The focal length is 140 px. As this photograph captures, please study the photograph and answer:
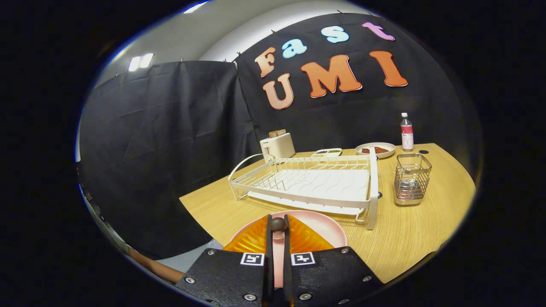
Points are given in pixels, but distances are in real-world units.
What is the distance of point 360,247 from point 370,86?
2.678 ft

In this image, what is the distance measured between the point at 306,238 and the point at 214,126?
1.112 m

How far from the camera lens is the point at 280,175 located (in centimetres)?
52.4

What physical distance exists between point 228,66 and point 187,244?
6.604 feet

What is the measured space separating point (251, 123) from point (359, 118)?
87.3 cm

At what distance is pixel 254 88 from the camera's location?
1061 mm

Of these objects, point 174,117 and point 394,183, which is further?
point 174,117

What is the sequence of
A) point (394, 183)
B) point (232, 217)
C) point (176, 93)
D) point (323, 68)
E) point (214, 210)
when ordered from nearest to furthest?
point (394, 183), point (232, 217), point (214, 210), point (323, 68), point (176, 93)

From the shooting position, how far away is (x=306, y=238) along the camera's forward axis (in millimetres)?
90

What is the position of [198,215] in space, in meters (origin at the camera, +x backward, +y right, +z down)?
(-0.359, -0.253, 0.206)

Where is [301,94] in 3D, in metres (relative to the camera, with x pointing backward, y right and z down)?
(-0.830, 0.158, -0.494)

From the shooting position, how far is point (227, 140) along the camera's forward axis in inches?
42.29

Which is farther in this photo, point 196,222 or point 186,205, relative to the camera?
point 196,222

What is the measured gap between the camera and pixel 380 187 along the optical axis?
0.920 feet

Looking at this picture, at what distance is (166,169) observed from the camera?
2.540 feet

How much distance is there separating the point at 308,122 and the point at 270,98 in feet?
1.300

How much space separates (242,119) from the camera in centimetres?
114.2

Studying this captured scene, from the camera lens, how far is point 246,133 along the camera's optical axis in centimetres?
116.5

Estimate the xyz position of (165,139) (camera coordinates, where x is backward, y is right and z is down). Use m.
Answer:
(-0.760, -0.806, -0.161)

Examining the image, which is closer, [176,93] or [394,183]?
[394,183]

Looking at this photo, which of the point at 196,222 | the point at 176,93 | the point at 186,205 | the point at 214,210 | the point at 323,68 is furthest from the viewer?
the point at 196,222

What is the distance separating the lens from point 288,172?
1.748ft

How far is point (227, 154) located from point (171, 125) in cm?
53.8
